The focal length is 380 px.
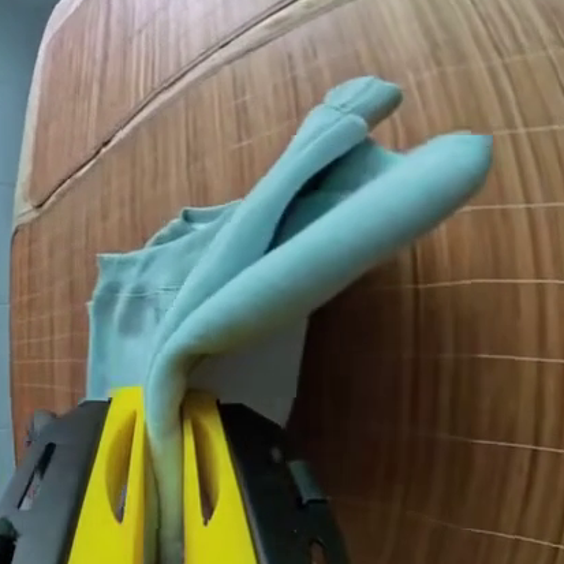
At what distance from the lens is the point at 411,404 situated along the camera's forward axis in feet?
0.932

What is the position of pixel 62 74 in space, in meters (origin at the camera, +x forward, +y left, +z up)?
(0.859, 0.514, 0.593)

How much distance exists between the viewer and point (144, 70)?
1.971 feet

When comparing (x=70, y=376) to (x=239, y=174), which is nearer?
(x=239, y=174)

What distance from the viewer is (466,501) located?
0.805ft

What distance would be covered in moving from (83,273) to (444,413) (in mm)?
613

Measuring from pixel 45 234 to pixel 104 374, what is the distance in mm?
453

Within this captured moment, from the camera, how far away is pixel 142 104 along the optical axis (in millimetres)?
585

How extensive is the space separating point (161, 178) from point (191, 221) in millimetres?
125

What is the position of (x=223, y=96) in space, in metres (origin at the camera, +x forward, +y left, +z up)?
(0.471, 0.060, 0.237)

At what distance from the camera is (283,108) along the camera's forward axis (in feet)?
1.359

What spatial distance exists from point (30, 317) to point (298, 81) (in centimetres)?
76.6

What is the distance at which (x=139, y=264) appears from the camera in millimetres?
484

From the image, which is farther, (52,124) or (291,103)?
(52,124)

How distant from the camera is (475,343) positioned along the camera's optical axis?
26.6 centimetres

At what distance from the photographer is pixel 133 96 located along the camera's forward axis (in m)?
0.608

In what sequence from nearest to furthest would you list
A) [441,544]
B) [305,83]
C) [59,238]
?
1. [441,544]
2. [305,83]
3. [59,238]
